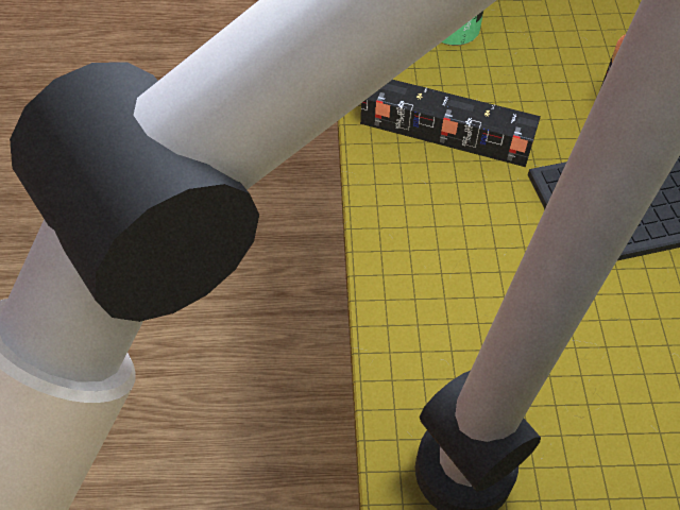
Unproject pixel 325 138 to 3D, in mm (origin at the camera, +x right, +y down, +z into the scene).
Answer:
(-31, -249, 1910)

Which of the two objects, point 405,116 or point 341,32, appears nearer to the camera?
point 341,32

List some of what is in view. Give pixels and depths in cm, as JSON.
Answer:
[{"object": "box", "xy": [452, 121], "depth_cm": 98.2}]

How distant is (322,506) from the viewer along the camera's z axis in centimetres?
145.5

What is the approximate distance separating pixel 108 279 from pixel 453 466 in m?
0.50

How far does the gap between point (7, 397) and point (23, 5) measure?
2.04m

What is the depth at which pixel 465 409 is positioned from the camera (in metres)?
0.68

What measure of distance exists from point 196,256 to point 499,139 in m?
0.71

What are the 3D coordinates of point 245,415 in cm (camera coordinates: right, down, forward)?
(-16.3, 27.9, 154.2)

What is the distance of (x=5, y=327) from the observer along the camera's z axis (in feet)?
1.07

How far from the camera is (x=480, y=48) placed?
3.642 ft

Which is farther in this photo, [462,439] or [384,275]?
[384,275]

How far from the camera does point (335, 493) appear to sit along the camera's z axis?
4.814 feet

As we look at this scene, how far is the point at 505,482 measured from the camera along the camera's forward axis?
757 millimetres

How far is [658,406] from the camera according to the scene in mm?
839

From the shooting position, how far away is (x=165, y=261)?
12.16 inches

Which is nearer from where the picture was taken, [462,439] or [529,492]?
[462,439]

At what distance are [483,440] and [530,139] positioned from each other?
400 mm
